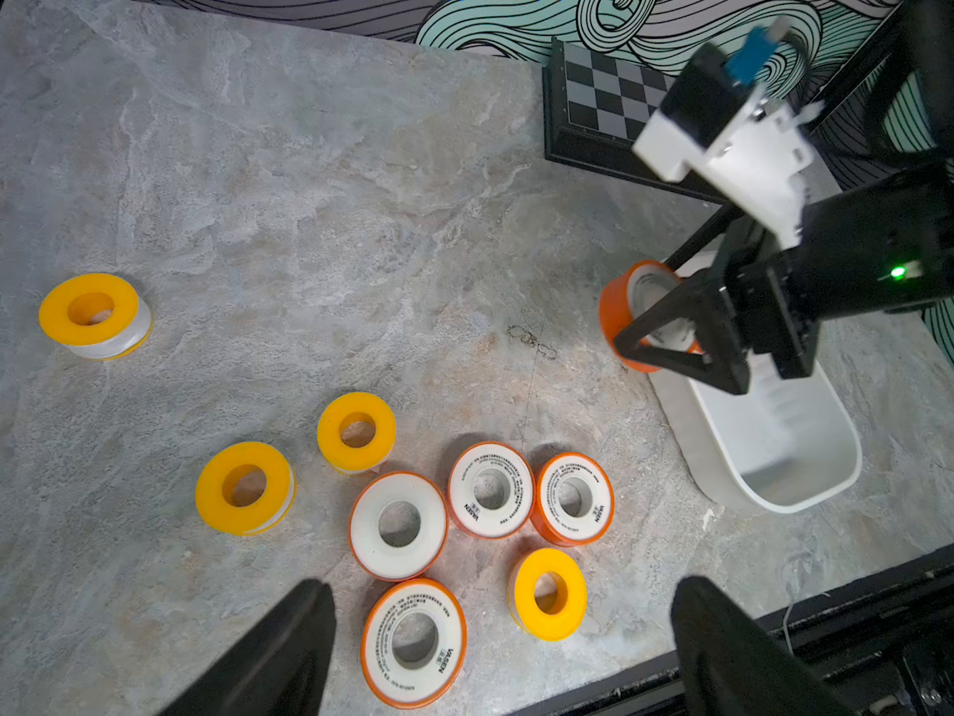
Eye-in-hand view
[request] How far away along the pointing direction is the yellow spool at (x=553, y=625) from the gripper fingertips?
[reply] approx. 0.121m
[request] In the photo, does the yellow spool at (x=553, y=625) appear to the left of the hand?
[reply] nope
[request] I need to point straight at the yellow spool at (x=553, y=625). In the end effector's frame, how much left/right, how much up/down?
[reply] right: 0.037m, down: 0.209m
